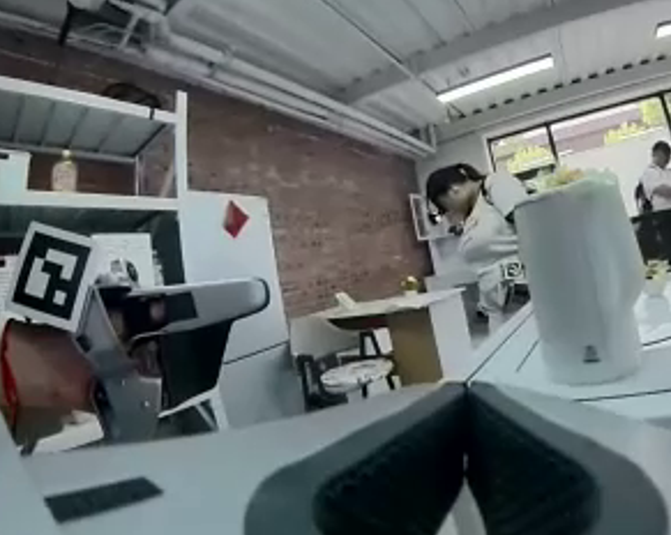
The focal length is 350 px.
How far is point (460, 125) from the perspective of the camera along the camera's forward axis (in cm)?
429.5

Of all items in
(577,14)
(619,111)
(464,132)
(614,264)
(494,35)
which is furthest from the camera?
(464,132)

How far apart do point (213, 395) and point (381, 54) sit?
2671 millimetres

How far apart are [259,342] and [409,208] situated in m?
3.230

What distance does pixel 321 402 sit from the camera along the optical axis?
189.6 centimetres

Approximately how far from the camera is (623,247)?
0.302 m

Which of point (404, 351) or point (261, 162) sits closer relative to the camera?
point (404, 351)

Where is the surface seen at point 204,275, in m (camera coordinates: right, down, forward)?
(-0.641, 0.047, 1.780)

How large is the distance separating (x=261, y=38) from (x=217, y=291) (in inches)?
115.25

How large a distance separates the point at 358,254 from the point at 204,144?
1.837 m

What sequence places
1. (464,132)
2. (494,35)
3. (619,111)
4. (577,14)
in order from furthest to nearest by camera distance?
(464,132) → (619,111) → (494,35) → (577,14)

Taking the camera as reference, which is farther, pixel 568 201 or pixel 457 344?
pixel 457 344

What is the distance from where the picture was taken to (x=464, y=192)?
142.6 centimetres

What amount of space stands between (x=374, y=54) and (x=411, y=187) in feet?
7.352

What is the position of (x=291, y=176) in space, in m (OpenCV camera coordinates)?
(-0.413, -0.799, 3.161)

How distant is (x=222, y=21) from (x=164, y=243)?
1680mm

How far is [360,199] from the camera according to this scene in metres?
3.865

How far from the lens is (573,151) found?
3514 millimetres

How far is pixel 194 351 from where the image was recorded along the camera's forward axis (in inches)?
12.12

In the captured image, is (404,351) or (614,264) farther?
(404,351)

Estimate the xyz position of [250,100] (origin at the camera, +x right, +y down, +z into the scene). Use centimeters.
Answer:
(-74.2, -129.2, 269.9)

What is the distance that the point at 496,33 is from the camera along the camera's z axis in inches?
91.38

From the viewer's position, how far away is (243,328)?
190.2cm
